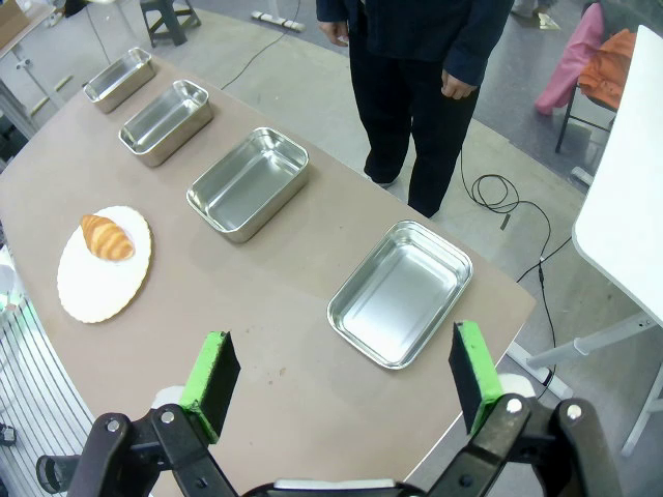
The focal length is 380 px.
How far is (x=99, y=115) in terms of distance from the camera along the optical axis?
76.6cm

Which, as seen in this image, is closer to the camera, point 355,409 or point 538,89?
point 355,409

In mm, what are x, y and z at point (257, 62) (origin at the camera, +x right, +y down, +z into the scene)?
(-467, -1210, 2100)

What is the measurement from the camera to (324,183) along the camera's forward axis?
607 millimetres

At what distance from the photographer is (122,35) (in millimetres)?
2456

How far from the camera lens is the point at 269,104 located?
6.315 ft

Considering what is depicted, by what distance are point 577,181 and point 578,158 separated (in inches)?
6.29

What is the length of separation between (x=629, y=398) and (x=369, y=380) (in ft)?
4.70

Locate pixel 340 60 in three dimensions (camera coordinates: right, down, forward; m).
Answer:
(0.049, -1.170, 2.035)

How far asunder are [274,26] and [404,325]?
2.50 m

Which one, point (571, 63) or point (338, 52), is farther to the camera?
point (338, 52)

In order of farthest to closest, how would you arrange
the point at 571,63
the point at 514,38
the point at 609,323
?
the point at 514,38 > the point at 571,63 > the point at 609,323

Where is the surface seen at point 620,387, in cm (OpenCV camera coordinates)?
(119.8, 54.8, 115.9)

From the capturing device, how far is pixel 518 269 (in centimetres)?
143.3

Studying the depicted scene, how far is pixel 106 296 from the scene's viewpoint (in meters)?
0.56

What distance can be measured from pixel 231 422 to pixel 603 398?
57.43 inches

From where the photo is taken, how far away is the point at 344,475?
0.43 m

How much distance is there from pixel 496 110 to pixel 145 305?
1.93 m

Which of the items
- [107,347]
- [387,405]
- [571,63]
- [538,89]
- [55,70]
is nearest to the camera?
[387,405]

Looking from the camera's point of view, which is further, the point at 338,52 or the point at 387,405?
the point at 338,52

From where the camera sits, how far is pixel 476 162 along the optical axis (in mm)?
1667

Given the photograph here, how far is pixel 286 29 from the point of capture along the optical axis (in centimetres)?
222.3

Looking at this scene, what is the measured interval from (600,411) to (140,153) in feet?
5.67
